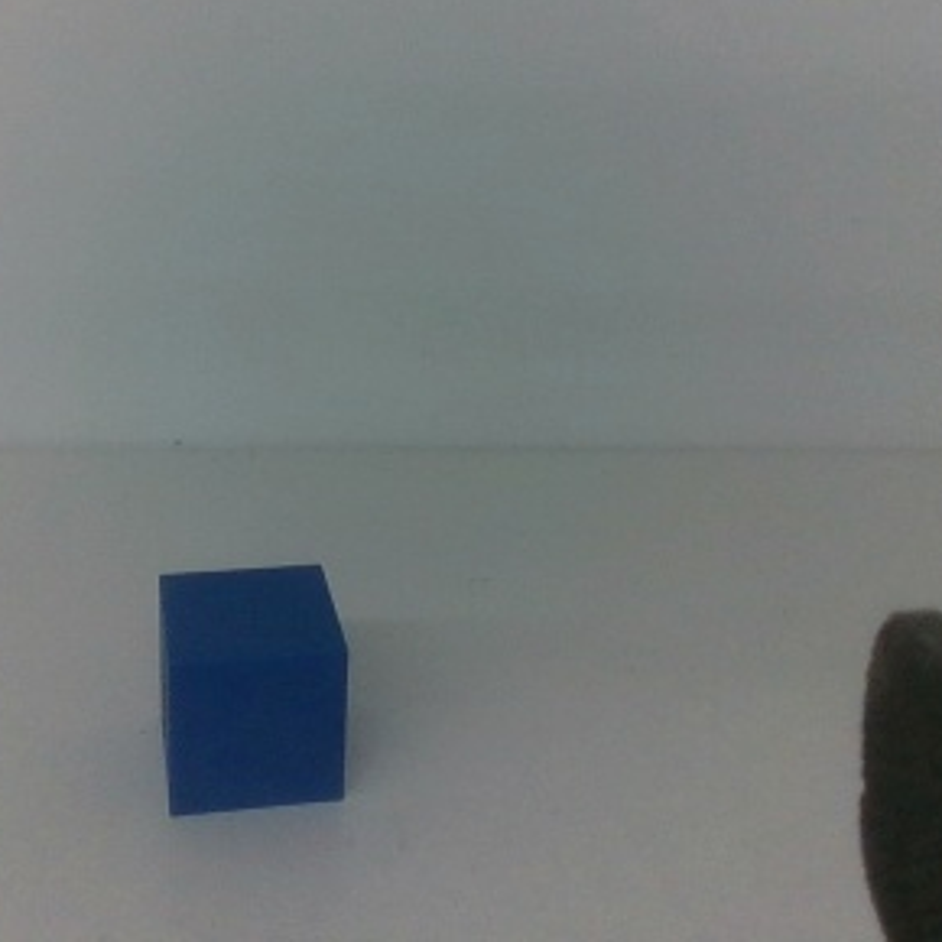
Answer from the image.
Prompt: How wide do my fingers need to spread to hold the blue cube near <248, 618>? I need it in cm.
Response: 5.1

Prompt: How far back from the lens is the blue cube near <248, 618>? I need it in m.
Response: 0.424

